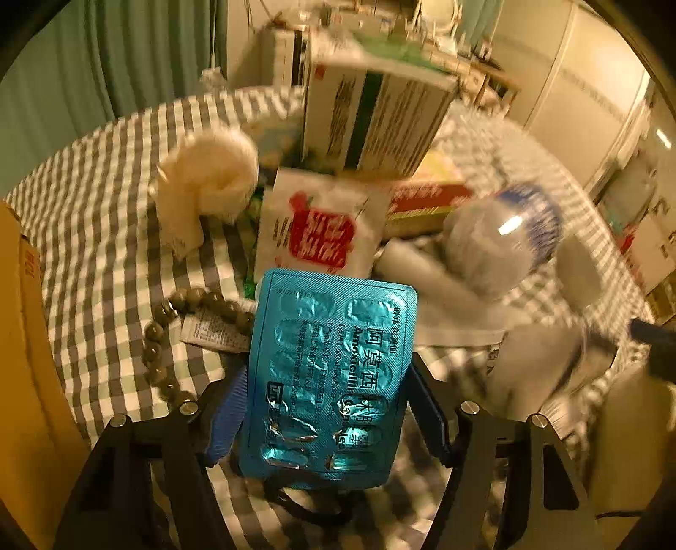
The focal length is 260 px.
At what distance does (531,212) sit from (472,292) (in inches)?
2.65

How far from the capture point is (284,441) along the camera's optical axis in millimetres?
98

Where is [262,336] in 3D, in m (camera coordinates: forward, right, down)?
(0.110, -0.029, 0.021)

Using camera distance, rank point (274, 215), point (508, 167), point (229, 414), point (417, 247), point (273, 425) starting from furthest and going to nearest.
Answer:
point (508, 167), point (417, 247), point (274, 215), point (273, 425), point (229, 414)

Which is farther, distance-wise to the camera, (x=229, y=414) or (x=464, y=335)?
(x=464, y=335)

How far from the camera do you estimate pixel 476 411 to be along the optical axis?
69 millimetres

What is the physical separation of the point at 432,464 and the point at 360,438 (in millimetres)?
48

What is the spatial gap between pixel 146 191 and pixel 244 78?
1.682 m

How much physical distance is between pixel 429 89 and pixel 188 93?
1839 millimetres

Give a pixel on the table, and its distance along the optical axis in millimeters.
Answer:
(114, 254), 134 millimeters

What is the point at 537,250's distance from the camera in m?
0.121

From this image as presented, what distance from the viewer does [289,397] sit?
104mm

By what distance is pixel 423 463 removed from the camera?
0.344 feet

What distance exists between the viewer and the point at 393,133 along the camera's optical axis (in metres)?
0.124

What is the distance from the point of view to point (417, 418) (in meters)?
0.089

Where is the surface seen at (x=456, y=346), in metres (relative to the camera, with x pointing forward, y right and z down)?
(0.138, 0.076, 0.033)

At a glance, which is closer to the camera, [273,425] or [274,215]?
[273,425]

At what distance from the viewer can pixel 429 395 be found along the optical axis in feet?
0.276
